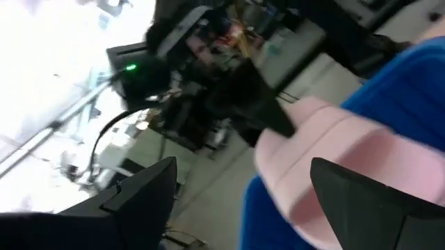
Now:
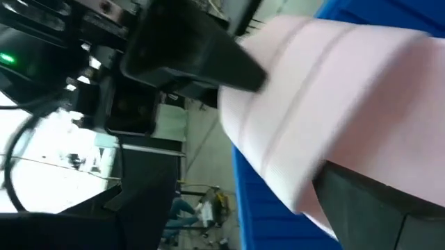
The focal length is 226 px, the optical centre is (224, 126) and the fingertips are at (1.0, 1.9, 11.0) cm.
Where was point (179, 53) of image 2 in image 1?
[245, 100]
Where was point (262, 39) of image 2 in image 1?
[299, 107]
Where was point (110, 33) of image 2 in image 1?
[205, 76]
